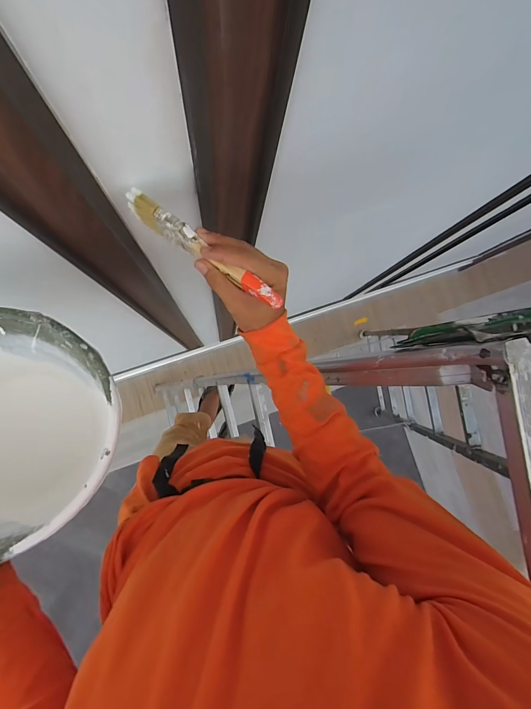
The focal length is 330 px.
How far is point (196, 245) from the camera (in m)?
0.35
